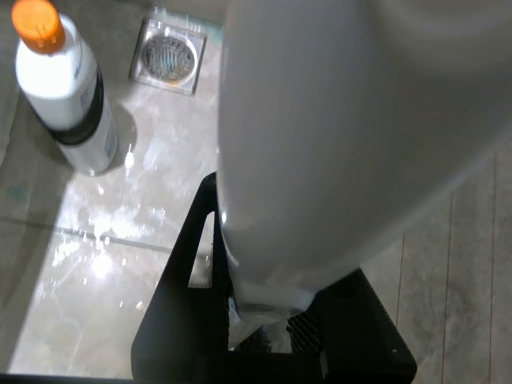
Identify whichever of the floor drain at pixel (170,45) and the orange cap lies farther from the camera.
The floor drain.

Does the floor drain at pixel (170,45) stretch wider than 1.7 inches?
Yes.

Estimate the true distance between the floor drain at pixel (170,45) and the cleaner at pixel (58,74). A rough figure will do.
12 inches.

